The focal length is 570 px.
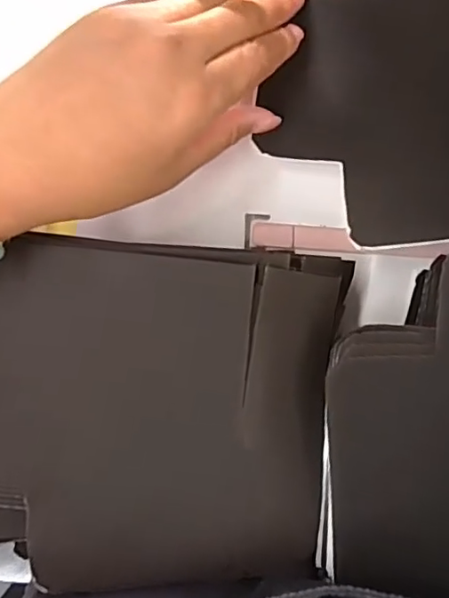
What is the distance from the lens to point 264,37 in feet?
0.79

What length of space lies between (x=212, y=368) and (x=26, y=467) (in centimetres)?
9.2

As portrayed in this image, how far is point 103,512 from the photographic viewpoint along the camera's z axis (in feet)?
0.85

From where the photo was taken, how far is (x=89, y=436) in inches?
10.16

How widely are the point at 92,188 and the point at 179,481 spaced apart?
12.9 centimetres

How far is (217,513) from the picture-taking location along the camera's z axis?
25.5 cm

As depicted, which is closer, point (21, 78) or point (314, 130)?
point (21, 78)

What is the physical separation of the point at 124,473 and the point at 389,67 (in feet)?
0.73

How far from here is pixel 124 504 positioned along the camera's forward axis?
0.849ft

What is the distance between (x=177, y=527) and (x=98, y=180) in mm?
151

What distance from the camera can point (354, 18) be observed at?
0.875 ft

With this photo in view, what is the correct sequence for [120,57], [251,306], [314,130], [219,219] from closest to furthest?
[120,57], [251,306], [314,130], [219,219]

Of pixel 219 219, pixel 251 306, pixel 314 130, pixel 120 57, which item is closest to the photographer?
pixel 120 57

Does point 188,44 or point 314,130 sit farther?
point 314,130

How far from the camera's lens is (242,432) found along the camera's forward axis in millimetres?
250

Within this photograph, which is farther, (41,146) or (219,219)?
(219,219)

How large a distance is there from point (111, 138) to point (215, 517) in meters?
0.17

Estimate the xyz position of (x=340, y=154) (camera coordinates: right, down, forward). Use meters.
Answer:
(0.056, -0.070, 0.264)

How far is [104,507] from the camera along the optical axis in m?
0.26

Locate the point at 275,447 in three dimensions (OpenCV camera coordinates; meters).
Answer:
(0.023, 0.063, 0.251)

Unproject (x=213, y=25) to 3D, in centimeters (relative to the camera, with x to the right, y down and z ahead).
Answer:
(-0.4, -11.2, 22.4)

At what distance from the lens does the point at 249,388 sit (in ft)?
0.81

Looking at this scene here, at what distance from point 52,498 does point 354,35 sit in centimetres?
25.6
